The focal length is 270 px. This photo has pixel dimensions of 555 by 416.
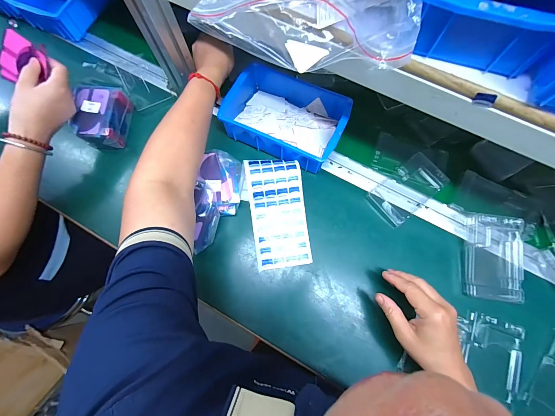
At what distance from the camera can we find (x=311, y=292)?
43.4 cm

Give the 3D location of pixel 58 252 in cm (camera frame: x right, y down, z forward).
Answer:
(-47.8, 9.7, 59.3)

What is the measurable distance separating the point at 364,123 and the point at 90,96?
0.499 m

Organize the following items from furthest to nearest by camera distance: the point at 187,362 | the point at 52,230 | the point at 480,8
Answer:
the point at 52,230 → the point at 480,8 → the point at 187,362

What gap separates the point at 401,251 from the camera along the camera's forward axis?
450 mm

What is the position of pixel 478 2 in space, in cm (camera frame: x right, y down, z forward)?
(15.9, -16.2, 21.4)

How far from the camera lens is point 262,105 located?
514mm

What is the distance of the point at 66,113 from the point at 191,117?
0.737 feet

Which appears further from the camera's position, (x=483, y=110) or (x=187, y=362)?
(x=483, y=110)

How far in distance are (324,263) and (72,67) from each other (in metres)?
0.677

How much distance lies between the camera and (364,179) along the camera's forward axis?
1.614 ft

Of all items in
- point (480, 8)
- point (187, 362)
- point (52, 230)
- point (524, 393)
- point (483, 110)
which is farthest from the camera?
point (52, 230)

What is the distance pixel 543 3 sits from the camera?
273mm

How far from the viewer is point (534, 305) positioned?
0.407 metres

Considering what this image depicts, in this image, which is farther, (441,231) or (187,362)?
(441,231)

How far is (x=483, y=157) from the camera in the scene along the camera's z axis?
1.585 feet

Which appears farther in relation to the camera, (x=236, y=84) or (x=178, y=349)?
(x=236, y=84)

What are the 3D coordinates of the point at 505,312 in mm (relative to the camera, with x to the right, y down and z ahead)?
(342, 156, 407)

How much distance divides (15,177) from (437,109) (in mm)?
578

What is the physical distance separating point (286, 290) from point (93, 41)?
2.160 ft

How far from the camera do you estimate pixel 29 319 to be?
648 mm

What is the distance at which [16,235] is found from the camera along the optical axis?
423 millimetres

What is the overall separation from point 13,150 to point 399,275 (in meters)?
0.581
